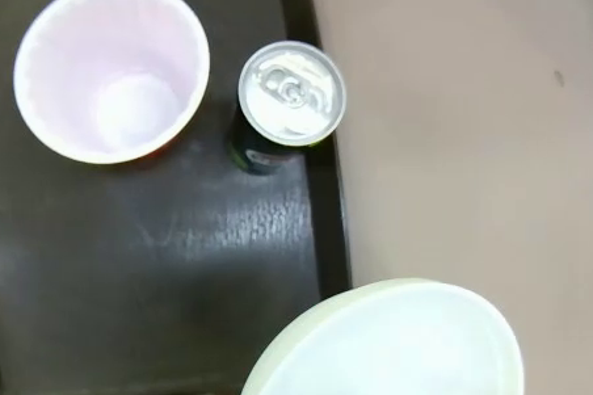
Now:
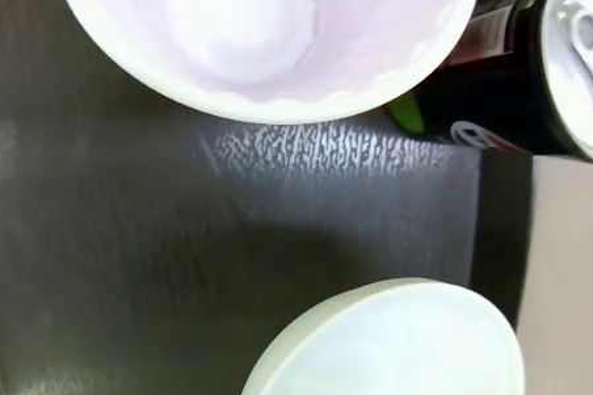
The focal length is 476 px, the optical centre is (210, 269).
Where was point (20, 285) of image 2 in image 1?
[15, 296]
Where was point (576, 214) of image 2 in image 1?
[406, 205]
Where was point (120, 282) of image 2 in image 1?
[78, 288]
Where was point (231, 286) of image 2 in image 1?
[148, 284]
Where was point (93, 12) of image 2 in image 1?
[37, 123]
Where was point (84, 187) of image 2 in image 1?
[52, 228]
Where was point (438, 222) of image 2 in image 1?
[284, 225]
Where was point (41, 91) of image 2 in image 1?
[23, 171]
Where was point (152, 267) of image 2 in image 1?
[97, 275]
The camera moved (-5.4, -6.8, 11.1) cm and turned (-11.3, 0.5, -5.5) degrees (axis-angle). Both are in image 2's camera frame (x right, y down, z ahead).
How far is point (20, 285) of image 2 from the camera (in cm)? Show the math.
In image 1: (15, 296)
Lens distortion: too large to triangulate
Depth by eye ≈ 22.0 cm
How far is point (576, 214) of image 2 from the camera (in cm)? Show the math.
In image 1: (406, 205)
Lens distortion: too large to triangulate
Depth by eye ≈ 20.9 cm
